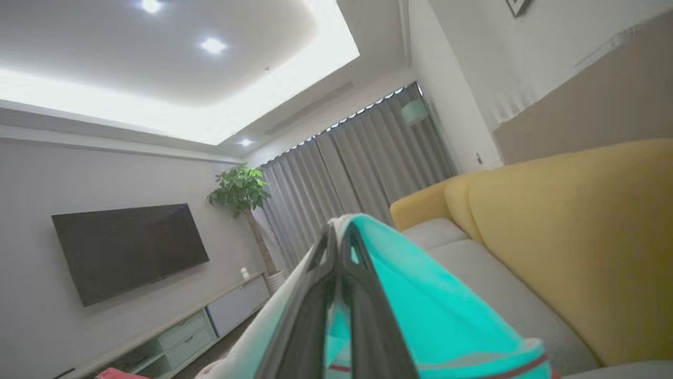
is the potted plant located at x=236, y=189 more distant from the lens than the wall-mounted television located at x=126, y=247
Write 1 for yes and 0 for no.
1
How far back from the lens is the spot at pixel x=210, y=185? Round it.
Estimated at 353 cm.
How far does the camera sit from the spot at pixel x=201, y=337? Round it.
Close to 226 cm.
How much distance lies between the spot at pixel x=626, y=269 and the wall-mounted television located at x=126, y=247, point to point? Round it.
They're about 298 cm apart.
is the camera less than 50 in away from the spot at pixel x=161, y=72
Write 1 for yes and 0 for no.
0
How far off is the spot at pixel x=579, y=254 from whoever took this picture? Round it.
Estimated at 50 cm.
